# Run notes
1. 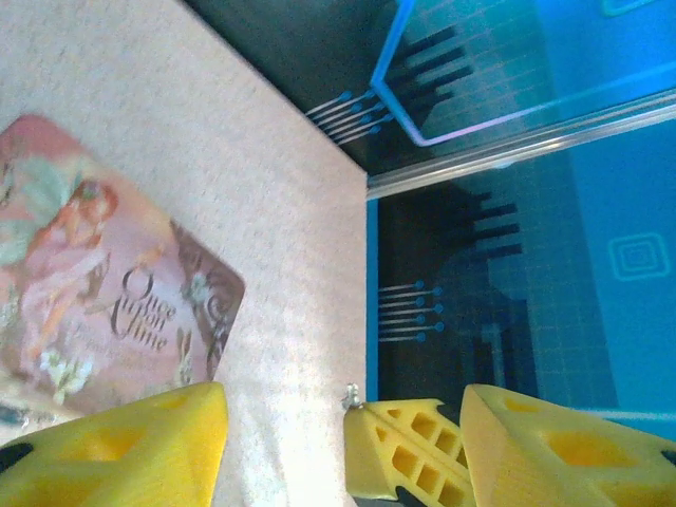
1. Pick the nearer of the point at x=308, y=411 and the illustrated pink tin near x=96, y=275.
The illustrated pink tin near x=96, y=275
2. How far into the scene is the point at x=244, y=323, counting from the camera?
550 millimeters
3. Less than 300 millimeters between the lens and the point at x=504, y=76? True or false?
False
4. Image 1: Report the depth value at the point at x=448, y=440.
188 millimeters
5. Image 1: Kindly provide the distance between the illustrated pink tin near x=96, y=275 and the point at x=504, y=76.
671 millimeters
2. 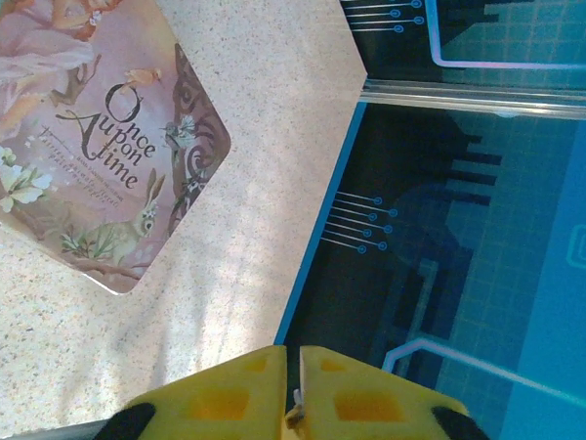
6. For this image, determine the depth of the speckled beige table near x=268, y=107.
556 millimeters
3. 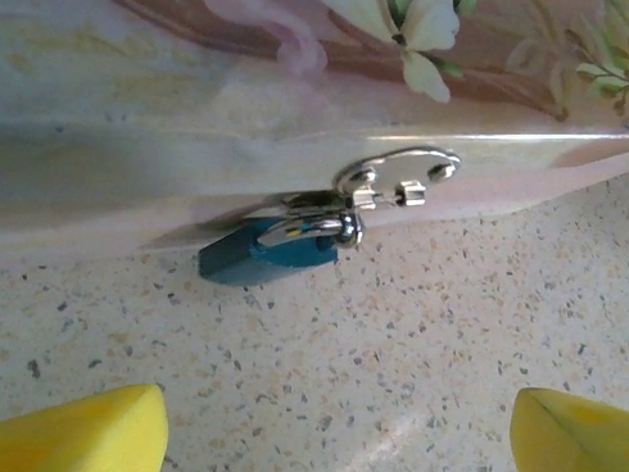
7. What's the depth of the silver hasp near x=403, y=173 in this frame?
80 millimeters
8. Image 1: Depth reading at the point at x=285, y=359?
608 millimeters
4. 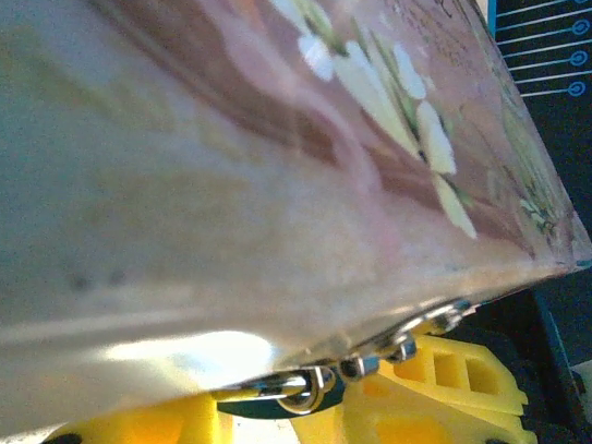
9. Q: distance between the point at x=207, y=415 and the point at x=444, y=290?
46 millimeters
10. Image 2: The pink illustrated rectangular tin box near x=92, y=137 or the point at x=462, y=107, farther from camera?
The point at x=462, y=107
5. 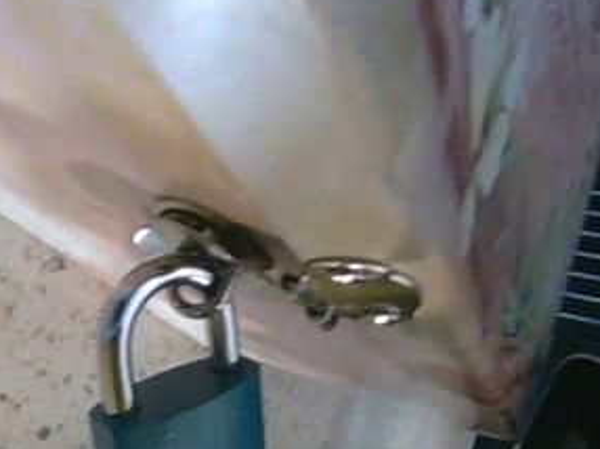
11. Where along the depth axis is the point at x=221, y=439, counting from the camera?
105 millimeters
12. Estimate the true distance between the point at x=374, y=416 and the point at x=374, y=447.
21 millimeters
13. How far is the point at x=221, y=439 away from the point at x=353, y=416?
261 millimeters
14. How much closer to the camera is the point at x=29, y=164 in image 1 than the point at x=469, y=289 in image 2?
406 millimeters
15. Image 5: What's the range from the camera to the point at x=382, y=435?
406 millimeters
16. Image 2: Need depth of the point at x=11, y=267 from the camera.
303 millimeters
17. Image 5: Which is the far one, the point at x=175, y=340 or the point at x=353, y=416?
The point at x=353, y=416
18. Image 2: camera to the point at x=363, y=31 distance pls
740 millimeters
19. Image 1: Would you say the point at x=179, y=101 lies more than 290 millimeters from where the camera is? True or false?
True
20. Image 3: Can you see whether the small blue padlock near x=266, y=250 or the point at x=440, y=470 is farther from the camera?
The point at x=440, y=470
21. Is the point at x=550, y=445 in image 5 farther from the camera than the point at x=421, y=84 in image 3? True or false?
True
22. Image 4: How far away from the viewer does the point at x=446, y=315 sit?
82 millimeters
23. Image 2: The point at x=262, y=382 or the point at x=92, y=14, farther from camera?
The point at x=92, y=14
